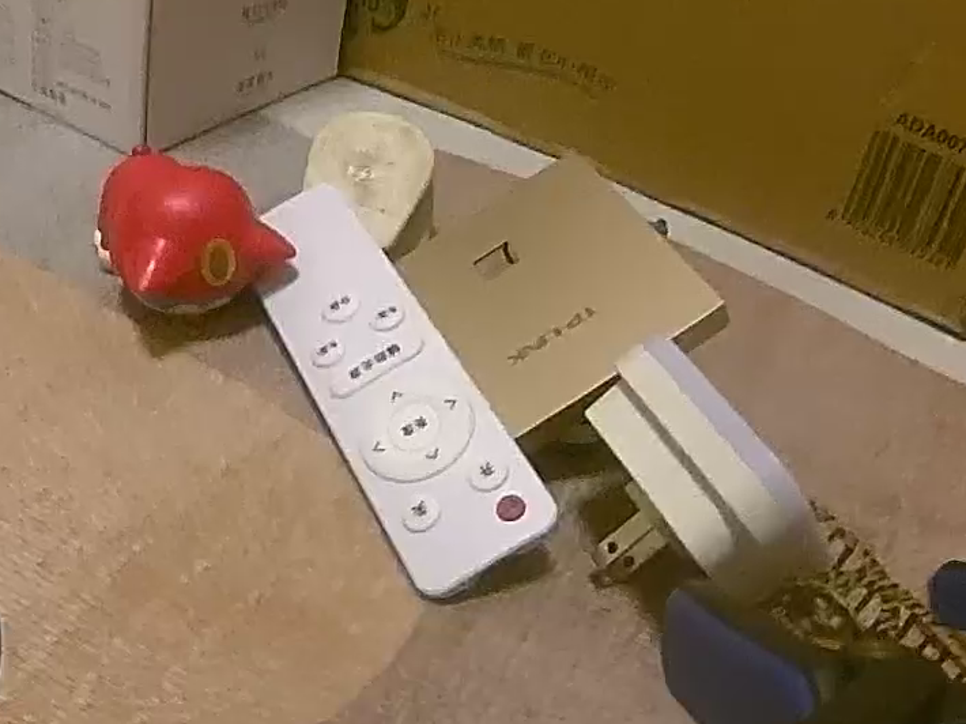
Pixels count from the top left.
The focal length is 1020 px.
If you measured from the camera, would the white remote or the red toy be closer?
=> the white remote
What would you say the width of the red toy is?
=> 46 mm
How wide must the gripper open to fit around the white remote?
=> 38 mm
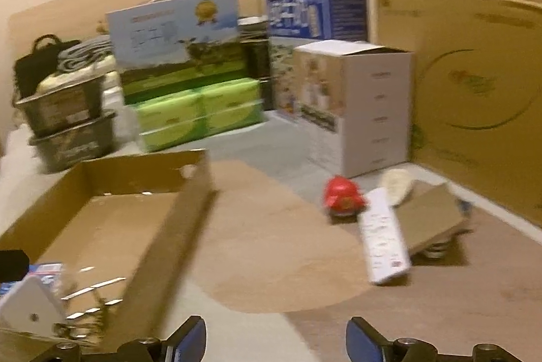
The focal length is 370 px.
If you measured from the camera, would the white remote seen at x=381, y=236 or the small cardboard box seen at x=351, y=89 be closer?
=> the white remote
